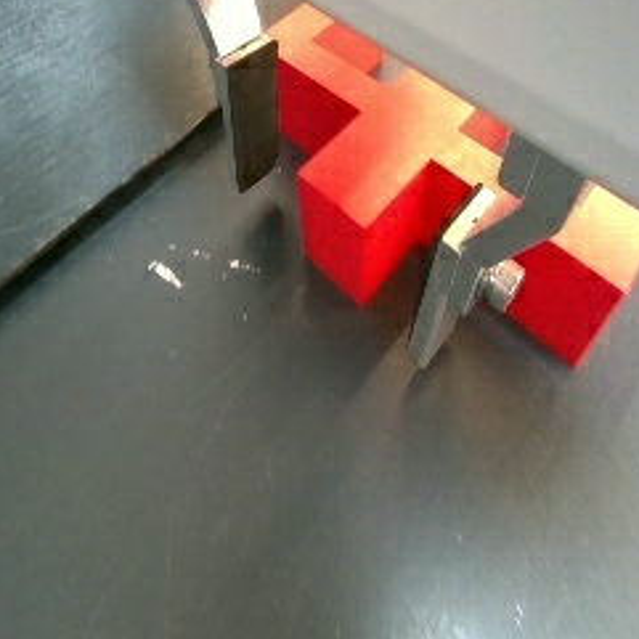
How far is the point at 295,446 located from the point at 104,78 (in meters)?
0.142

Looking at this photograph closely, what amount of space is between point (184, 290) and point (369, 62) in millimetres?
132

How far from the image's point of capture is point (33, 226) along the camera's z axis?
0.519ft

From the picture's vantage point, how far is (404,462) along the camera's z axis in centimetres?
12.5

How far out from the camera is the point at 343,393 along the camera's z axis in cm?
13.6

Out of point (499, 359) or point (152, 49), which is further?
point (152, 49)

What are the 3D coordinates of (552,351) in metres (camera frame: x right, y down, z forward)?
(0.077, 0.008, 0.140)

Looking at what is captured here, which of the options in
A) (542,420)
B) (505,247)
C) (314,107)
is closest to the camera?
(505,247)

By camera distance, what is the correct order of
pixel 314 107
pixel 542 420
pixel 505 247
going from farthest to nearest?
pixel 314 107 > pixel 542 420 > pixel 505 247

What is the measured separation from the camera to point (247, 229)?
0.171m

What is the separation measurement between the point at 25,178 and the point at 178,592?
0.133 metres

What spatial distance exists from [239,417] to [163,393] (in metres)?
0.028

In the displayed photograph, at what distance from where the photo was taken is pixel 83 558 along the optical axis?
115mm

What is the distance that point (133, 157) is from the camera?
176 mm

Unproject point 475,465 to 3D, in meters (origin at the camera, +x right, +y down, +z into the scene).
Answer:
(0.046, 0.032, 0.124)

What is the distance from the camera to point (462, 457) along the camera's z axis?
4.91 inches

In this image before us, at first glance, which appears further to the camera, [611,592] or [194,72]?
[194,72]

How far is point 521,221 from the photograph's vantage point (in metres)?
0.096

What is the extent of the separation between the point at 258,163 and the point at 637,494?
0.497ft

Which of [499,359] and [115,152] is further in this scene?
[115,152]

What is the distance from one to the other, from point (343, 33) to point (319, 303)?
0.338 feet

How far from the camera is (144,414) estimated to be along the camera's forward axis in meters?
0.135

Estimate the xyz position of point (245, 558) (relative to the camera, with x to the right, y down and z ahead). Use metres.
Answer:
(-0.021, 0.050, 0.114)
